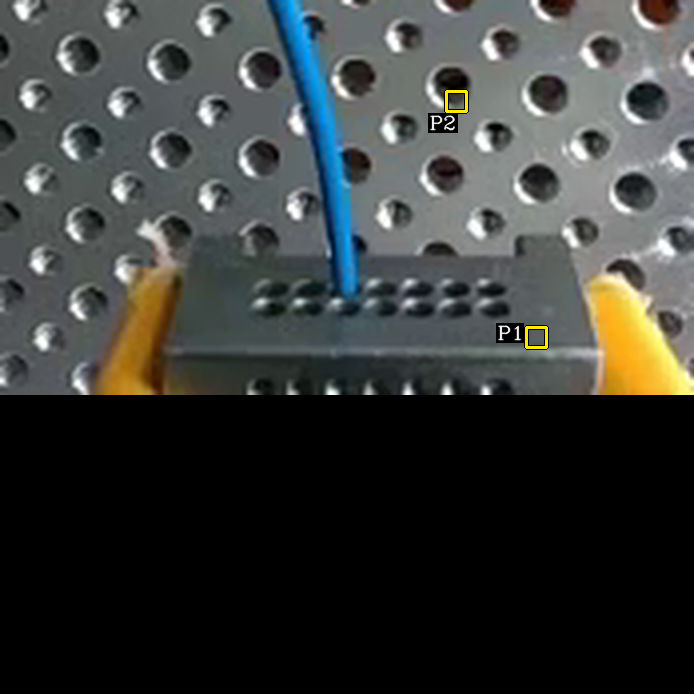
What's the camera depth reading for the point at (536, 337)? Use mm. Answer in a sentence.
It's 113 mm away.
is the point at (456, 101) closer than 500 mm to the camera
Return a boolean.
True
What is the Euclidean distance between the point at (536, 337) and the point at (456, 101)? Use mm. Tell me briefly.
145 mm or so.
